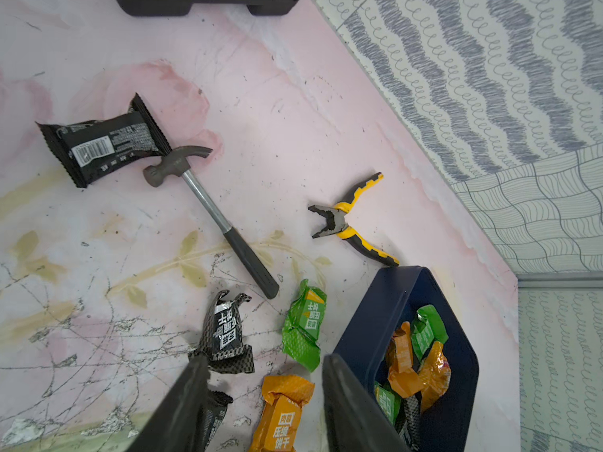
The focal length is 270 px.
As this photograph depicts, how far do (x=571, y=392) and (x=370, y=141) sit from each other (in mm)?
709

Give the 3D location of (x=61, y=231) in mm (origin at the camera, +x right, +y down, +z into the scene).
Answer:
(-177, 4, 175)

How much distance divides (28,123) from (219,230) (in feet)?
0.544

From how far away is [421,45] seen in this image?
0.470 m

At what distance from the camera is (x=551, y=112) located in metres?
0.495

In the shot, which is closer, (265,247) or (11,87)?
(11,87)

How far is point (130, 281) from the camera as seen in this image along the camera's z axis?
200 millimetres

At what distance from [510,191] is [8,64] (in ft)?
2.666

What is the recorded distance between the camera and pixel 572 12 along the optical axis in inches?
15.56

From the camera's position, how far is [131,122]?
0.193 m

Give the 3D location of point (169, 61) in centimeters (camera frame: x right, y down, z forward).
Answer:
(-13.3, -15.6, 25.2)

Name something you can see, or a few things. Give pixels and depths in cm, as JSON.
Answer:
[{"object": "small hammer", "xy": [207, 203], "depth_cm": 24.3}, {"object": "orange cookie", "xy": [279, 418], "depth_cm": 24.7}, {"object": "navy storage box", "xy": [385, 310], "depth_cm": 33.4}, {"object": "black packet", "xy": [103, 142], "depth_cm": 18.1}]

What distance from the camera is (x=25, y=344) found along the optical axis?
0.154m

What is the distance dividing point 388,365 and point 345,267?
0.442 feet

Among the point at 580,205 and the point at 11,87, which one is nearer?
the point at 11,87

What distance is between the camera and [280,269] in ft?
0.985

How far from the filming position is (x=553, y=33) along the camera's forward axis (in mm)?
416

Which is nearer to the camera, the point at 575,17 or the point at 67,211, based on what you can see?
the point at 67,211
